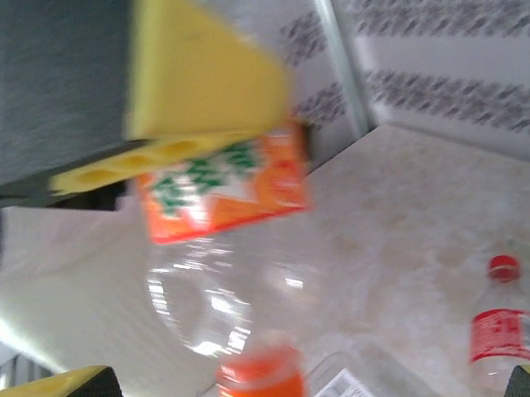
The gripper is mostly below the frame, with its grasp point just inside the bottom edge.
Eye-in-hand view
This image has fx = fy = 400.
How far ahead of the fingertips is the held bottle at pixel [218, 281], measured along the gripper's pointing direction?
Close to 4 cm.
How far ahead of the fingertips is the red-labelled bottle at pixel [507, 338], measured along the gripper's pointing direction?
Close to 18 cm.
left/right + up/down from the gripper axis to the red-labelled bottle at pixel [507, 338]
Shift 16 cm right and 14 cm down.
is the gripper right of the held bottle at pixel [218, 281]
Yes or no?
Yes
